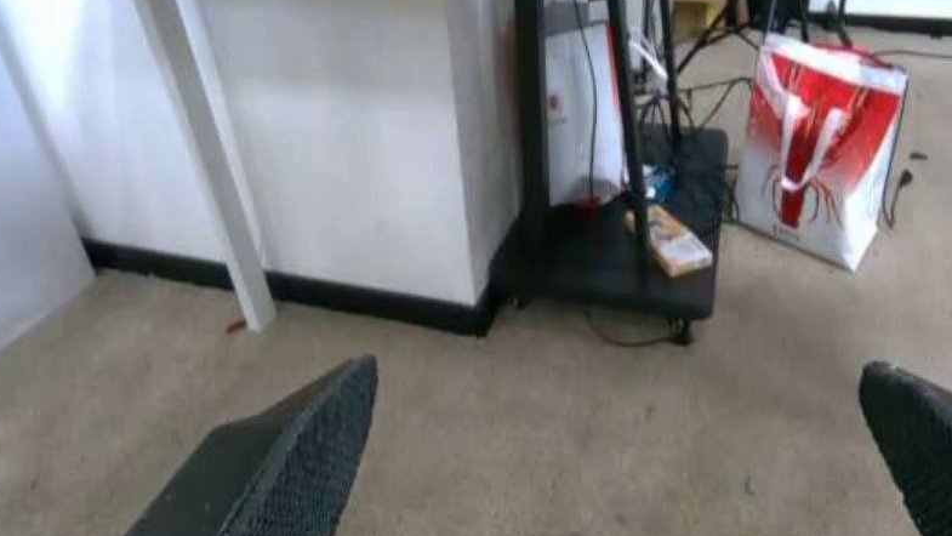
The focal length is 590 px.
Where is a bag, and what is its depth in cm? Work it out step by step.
Location: (825, 102)
Opposite edges: (746, 138), (889, 168)
Span in pixels = √((889 − 746)² + (168 − 138)²) = 146 px
Actual span ≈ 29.0 cm
Depth = focal length × actual span ÷ span in pixels = 590 × 29.0 ÷ 146 = 117.2 cm
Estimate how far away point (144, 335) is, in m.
1.123
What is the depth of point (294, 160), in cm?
103.6
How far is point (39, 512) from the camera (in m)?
0.844
